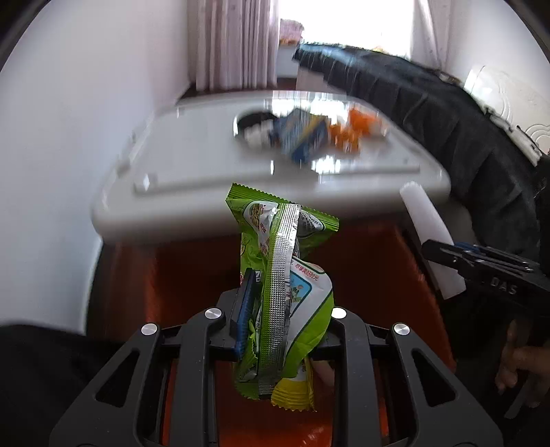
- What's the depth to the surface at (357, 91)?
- 63.4 centimeters.
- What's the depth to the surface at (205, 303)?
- 32.0 centimeters.
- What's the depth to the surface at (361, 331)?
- 6.5 centimeters.
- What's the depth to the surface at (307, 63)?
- 100.2 centimeters.
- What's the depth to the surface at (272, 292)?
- 8.1 centimeters.
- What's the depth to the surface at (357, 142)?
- 34.2 centimeters.
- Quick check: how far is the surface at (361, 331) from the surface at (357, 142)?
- 35.4 centimeters.
